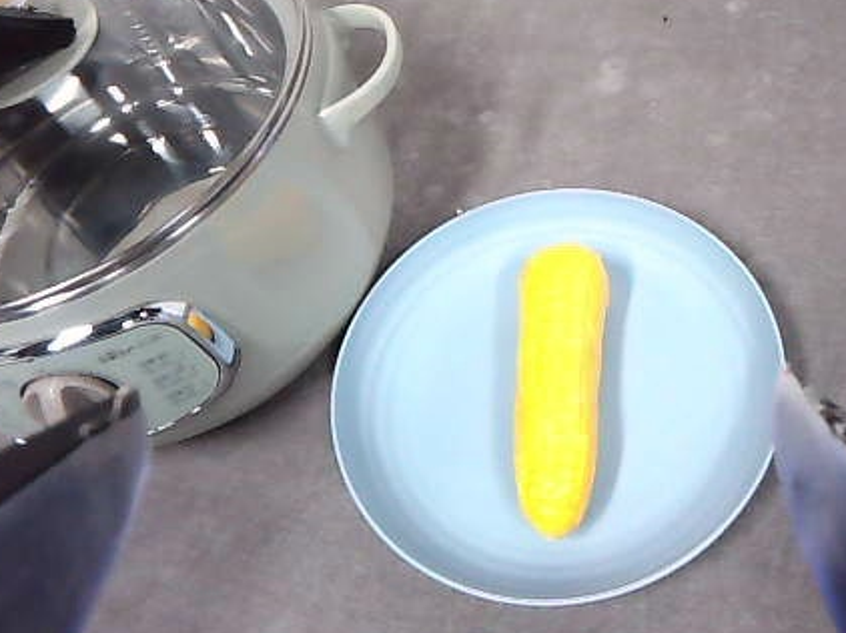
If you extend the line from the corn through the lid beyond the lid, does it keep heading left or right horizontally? left
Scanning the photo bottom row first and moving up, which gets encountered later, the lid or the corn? the lid
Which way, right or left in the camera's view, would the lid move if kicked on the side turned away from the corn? right
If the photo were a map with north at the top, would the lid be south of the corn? no
